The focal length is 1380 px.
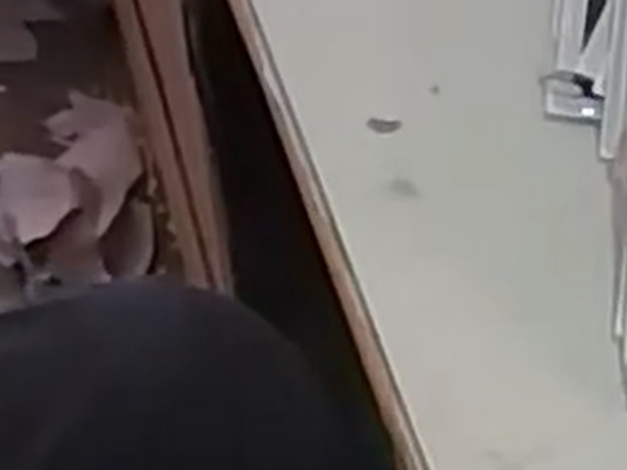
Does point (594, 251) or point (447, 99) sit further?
point (447, 99)

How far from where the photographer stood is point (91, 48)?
178.9 centimetres

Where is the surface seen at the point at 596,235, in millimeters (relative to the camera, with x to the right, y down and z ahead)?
(88, 0, 424)

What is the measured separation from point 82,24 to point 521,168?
4.728ft

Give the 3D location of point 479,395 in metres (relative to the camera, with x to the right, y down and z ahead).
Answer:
(0.045, 0.044, 0.372)

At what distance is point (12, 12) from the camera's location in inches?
71.70

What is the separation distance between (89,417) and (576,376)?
137 mm

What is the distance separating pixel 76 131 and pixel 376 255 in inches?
50.46

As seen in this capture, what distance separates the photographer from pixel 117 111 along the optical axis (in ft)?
5.603

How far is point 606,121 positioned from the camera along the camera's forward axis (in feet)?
1.498

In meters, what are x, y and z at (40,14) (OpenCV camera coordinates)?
(-0.350, -0.283, 1.820)

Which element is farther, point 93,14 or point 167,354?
point 93,14

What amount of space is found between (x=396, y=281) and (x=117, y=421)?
89 millimetres

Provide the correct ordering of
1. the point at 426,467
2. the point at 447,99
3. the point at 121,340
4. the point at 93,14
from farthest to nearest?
1. the point at 93,14
2. the point at 447,99
3. the point at 121,340
4. the point at 426,467

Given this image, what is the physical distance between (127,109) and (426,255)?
4.385 ft

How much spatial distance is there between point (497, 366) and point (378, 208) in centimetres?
7.3

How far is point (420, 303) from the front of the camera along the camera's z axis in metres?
0.398

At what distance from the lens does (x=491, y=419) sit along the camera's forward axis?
366 mm

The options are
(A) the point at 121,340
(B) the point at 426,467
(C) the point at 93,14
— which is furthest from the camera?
(C) the point at 93,14

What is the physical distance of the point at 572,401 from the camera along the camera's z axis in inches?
14.64

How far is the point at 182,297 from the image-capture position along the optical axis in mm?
430

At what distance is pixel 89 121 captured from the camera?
168.0 centimetres

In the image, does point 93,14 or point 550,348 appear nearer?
point 550,348
